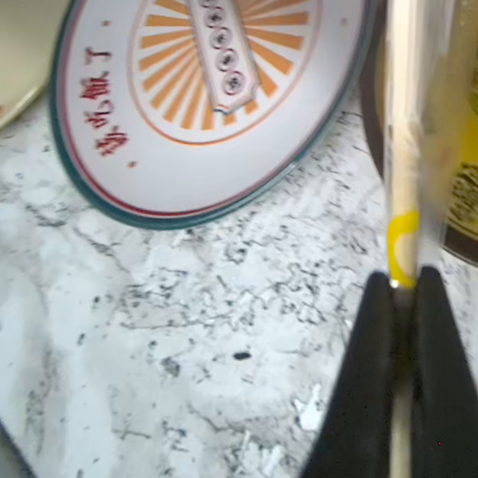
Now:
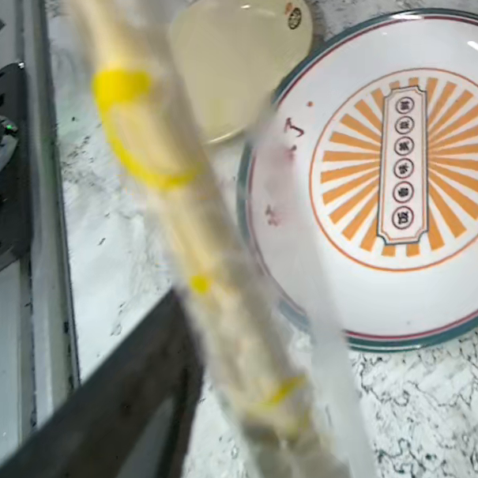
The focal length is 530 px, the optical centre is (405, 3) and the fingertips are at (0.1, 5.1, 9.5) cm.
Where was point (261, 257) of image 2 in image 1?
[104, 189]
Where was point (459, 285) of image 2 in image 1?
[299, 113]
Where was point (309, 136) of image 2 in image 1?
[117, 54]
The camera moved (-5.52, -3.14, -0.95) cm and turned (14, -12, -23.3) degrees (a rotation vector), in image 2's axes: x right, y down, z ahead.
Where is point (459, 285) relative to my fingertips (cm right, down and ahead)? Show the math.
In image 1: (299, 113)
Lens distortion: small
With the camera's turn undone = (299, 113) rotated by (-14, 12, 23.3) degrees = (342, 217)
Disparity in x = 342 - 459 = -117 px
Pixels from centre = 342 - 405 = -63 px
Depth = (focal length × move right - pixels from centre × move ahead) / disparity = (530 × (-5.52) - (-63) × (-0.95)) / (-117) = (-2925.6 - 59.85) / (-117) = -2985.45 / (-117) = 25.5 cm
Right of the camera ≈ 2.6 cm
Down from the camera ≈ 12.7 cm
From the fingertips = (right, down, depth) - fingertips = (2.6, 12.7, 25.5) - (0.1, 5.1, 9.5) = (2.5, 7.6, 16.0) cm
Would closing now pinch that exact spot? no
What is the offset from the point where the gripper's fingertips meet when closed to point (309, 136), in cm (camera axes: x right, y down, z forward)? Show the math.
In image 1: (117, 54)
Lens distortion: small
With the camera's turn undone = (117, 54) rotated by (-14, 12, 23.3) degrees = (218, 84)
Disparity in x = 218 - 309 = -91 px
Pixels from centre = 218 - 405 = -187 px
Depth = (focal length × move right - pixels from centre × move ahead) / disparity = (530 × (-5.52) - (-187) × (-0.95)) / (-91) = (-2925.6 - 177.65) / (-91) = -3103.25 / (-91) = 34.1 cm
Right of the camera ≈ -6.2 cm
Down from the camera ≈ 8.0 cm
From the fingertips = (right, down, depth) - fingertips = (-6.2, 8.0, 34.1) - (0.1, 5.1, 9.5) = (-6.3, 2.9, 24.6) cm
Would closing now pinch that exact spot? no
